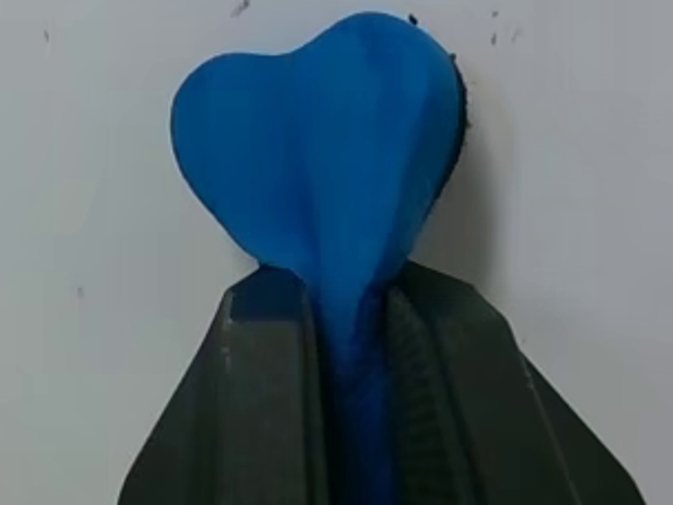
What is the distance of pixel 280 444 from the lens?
66 millimetres

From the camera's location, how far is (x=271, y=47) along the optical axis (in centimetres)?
11.8

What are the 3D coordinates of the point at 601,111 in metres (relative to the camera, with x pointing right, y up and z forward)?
(0.033, 0.018, 0.114)

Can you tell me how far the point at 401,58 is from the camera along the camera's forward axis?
9.4 centimetres

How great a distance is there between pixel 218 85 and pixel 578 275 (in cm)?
5.4

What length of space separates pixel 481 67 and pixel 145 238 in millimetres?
53

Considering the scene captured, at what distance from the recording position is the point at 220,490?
0.209 feet

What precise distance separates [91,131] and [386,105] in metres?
0.052

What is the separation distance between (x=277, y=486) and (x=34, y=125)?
0.270 feet

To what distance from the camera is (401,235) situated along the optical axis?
3.62 inches

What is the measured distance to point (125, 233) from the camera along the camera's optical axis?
0.420 ft

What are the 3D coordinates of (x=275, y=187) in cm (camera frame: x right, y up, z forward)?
(-0.7, 0.7, 9.7)

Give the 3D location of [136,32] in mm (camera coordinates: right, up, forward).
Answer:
(-28, 31, 120)

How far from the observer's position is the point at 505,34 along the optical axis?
11.3cm

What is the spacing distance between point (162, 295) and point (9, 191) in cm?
2.8

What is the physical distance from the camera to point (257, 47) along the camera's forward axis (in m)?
0.118

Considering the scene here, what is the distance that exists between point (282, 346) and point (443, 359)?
0.045 ft

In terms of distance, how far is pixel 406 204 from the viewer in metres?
0.092
